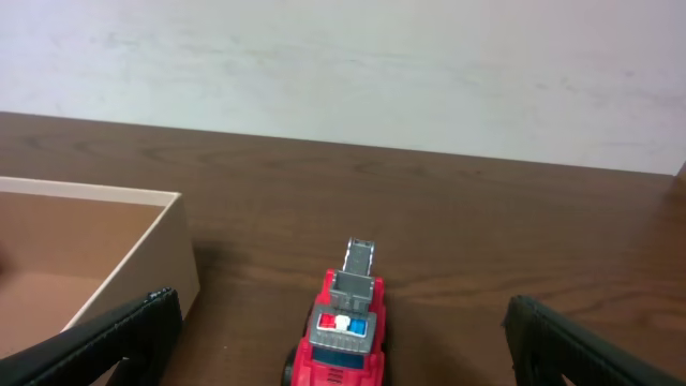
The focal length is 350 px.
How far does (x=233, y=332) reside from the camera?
0.919 feet

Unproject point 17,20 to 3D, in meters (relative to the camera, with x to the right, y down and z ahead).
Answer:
(-0.507, -0.268, 0.544)

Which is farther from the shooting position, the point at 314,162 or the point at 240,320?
the point at 314,162

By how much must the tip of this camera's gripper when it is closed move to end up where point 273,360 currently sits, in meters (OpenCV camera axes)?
(-0.050, 0.094, 0.168)

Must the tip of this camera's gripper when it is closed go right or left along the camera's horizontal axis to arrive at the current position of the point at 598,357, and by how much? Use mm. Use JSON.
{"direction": "right", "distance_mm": 47}

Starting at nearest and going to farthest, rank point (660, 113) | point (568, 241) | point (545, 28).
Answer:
point (568, 241), point (545, 28), point (660, 113)

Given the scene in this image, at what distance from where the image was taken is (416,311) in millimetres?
312

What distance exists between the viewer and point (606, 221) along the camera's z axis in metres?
0.460

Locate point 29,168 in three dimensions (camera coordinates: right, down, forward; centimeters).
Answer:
(-42.6, -3.1, 47.2)

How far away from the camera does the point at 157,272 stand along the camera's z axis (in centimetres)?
23.7

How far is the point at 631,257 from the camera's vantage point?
1.307 ft

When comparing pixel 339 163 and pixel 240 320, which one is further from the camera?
pixel 339 163

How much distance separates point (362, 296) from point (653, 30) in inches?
23.03

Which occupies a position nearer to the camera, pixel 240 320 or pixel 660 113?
pixel 240 320

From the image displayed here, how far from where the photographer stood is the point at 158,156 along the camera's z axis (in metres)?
0.529

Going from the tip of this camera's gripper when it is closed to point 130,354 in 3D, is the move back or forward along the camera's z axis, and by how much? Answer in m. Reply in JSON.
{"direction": "back", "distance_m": 0.018}

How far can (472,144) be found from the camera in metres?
0.590

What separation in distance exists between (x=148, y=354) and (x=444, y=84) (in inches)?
21.31

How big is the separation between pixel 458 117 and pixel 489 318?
0.354 m

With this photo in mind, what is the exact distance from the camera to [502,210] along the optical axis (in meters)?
0.466

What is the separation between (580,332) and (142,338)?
0.096 metres

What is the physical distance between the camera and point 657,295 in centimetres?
34.8

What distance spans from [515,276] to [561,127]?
0.336 meters

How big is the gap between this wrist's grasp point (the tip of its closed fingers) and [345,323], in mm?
124

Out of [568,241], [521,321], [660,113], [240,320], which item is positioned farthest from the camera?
[660,113]

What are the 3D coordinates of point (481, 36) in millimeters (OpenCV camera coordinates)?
(206, -224, 501)

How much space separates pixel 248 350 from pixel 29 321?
6.97 inches
